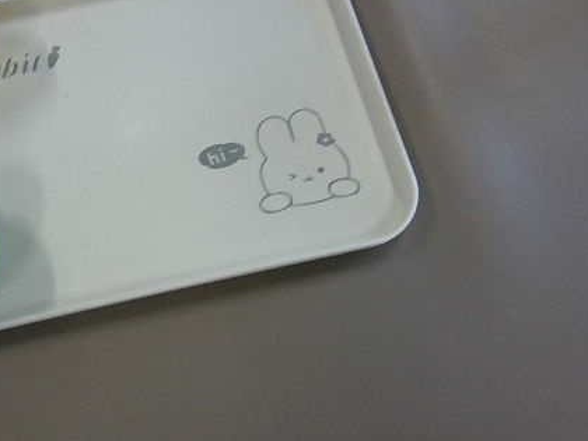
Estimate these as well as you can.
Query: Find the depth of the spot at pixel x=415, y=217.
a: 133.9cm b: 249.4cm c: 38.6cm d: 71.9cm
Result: c
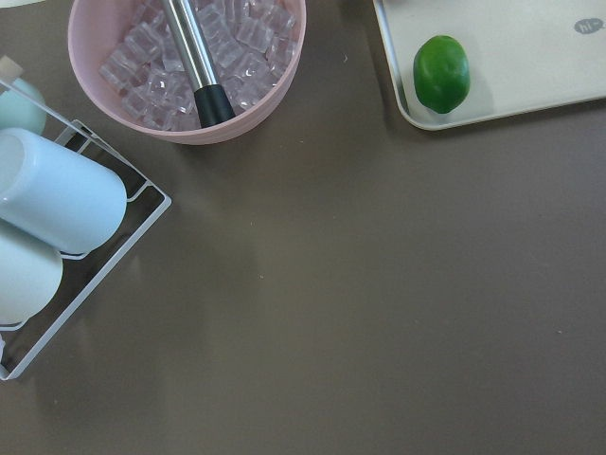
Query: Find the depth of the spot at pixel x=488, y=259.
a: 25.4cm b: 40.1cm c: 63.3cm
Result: b
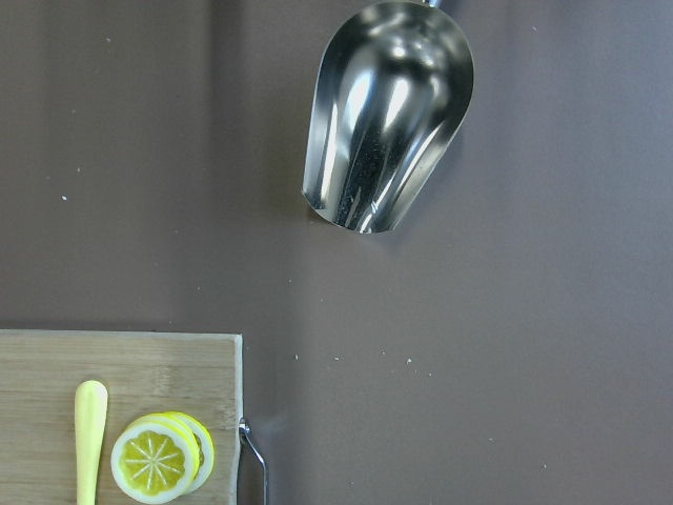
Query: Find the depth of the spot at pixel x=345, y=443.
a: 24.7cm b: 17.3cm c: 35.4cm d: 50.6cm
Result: c
